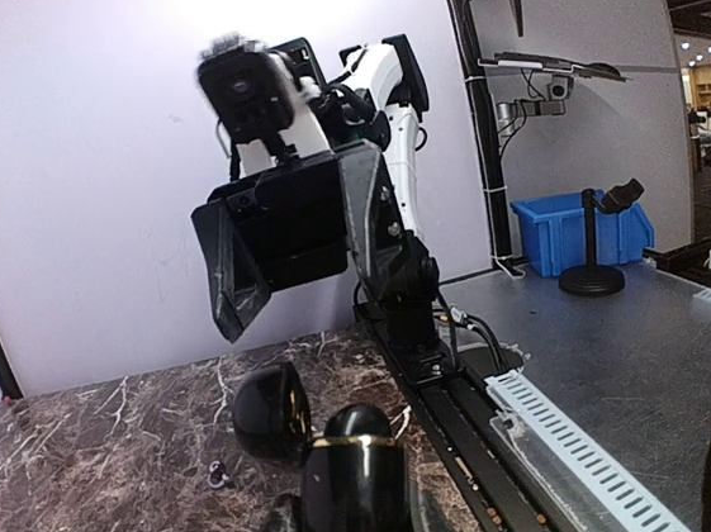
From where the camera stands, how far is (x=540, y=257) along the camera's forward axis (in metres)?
0.70

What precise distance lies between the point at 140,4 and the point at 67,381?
0.71 m

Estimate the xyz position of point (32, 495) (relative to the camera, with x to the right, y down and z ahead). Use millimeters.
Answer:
(-370, 261, 352)

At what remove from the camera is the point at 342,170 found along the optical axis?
0.20 metres

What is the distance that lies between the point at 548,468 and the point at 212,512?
0.957 feet

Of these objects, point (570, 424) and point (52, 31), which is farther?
point (52, 31)

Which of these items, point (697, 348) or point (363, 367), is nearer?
point (697, 348)

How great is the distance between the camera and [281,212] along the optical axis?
0.23 m

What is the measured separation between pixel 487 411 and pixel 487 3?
88.0 cm

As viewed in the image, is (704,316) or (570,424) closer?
(570,424)

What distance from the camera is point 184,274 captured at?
703 mm

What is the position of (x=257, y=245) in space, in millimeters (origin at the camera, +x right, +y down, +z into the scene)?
(-56, -12, 245)

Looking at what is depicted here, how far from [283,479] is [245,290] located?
23.5 centimetres

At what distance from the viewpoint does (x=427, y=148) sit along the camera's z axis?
72.7 cm

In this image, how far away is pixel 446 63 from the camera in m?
0.70

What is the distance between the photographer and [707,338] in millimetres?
401

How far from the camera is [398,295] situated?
1.712 ft

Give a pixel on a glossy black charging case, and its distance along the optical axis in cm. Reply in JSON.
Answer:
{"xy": [354, 500], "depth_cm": 6.9}
